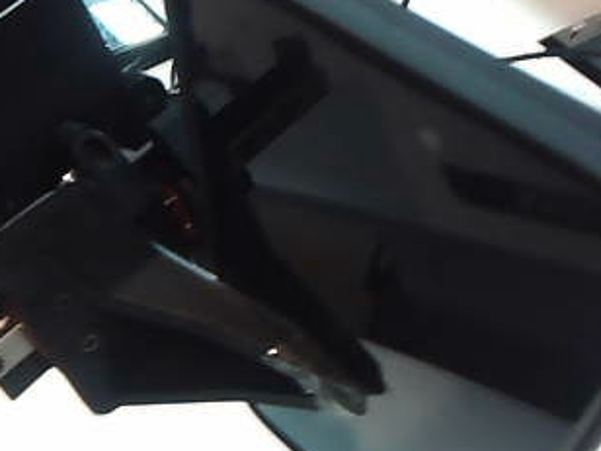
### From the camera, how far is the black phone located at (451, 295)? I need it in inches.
~5.1 in

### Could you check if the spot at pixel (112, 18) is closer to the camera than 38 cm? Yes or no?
No

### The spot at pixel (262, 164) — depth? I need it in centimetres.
~14.5 cm

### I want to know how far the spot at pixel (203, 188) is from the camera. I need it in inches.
~6.6 in

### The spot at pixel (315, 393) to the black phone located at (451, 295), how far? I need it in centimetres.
~6.0 cm

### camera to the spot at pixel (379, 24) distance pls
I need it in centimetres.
~10.8 cm

